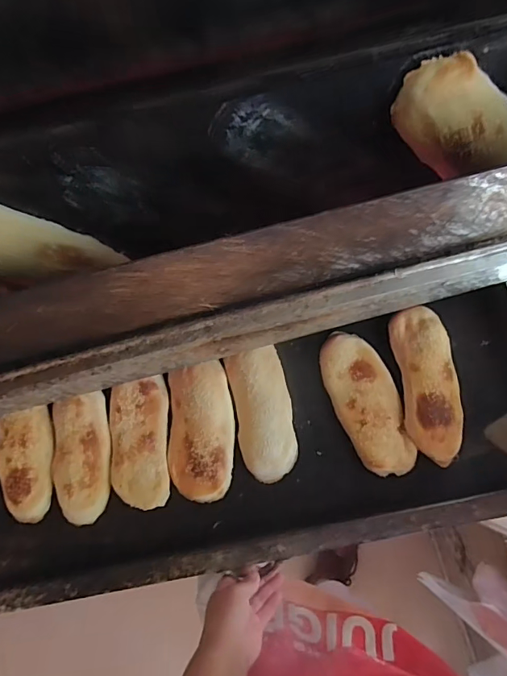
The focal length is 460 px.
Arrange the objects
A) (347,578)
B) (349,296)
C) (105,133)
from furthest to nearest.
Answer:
(347,578) → (349,296) → (105,133)

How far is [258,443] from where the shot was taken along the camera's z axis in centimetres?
59.6

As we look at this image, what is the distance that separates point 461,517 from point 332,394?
0.214 meters

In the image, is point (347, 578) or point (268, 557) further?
point (347, 578)

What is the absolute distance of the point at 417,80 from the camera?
0.364m

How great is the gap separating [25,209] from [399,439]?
1.646ft

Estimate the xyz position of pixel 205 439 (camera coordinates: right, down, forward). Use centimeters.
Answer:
(-6.3, 13.4, 59.6)

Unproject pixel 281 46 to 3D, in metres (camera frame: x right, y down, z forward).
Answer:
(0.031, -0.321, 0.511)

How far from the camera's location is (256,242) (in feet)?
1.111

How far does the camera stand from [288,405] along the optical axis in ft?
2.023

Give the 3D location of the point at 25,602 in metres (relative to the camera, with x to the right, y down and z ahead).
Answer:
(-0.286, 0.331, 0.558)

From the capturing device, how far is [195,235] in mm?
455

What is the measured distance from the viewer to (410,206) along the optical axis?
352 millimetres

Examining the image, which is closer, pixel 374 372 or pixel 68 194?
pixel 68 194

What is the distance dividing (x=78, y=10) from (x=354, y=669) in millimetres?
702

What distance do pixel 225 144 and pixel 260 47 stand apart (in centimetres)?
19.9

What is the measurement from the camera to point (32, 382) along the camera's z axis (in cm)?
50.2

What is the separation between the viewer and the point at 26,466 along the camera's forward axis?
23.52 inches

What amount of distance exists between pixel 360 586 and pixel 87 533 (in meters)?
0.721

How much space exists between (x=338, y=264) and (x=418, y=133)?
13.3 cm

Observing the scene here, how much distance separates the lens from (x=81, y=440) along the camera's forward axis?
0.599 metres

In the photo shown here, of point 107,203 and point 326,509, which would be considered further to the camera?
point 326,509

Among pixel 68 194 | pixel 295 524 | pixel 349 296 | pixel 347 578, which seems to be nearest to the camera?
pixel 68 194
